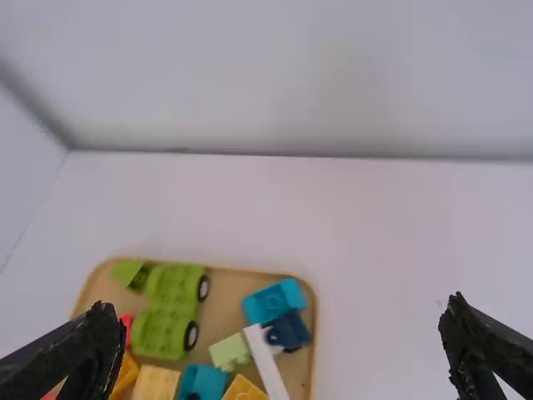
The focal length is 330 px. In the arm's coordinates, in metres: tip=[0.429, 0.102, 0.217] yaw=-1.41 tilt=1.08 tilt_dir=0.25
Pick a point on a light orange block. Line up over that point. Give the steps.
Light orange block: pixel (156, 384)
Where the gripper would land: (324, 393)
Offset right in the image ≈ -0.152 m
Offset up in the image ≈ 0.008 m
Image right, in the arm's axes = (cos(yaw), sin(yaw)) = (cos(-1.41), sin(-1.41)) = (0.160, -0.987)
Image up, in the arm's axes = (-sin(yaw), cos(yaw)) = (0.987, 0.160)
Move = offset right × image right + offset up × image up = -0.152 × (0.160, -0.987) + 0.008 × (0.987, 0.160) = (-0.016, 0.151) m
Goal = tip + move = (0.429, 0.102) + (-0.016, 0.151) = (0.413, 0.253) m
Distance to move = √((-0.016)² + 0.151²) = 0.152 m
Lined up already (within 0.02 m)? 0.152 ≥ 0.02, so no
